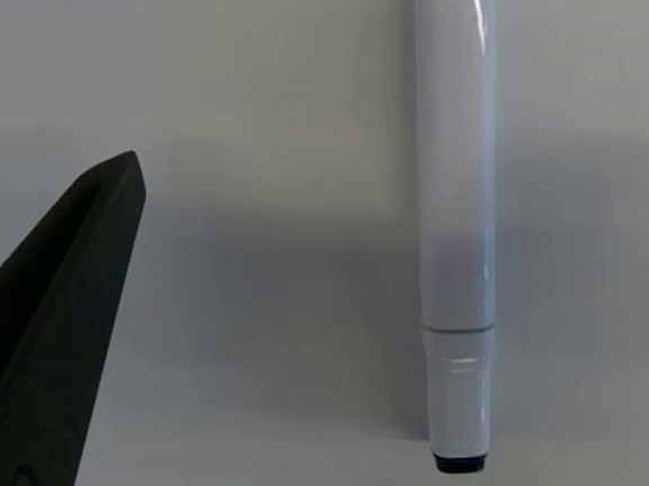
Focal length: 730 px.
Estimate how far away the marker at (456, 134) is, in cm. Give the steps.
Actual span ≈ 1.6 cm
Edge pixels: (418, 134), (493, 134)
Apparent span = 493 - 418 = 75 px
Distance from the camera = focal length * actual span / apparent span = 730 * 1.6 / 75 = 15.6 cm
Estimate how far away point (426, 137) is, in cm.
15.3
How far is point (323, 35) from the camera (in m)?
0.155
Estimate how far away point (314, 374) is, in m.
0.174
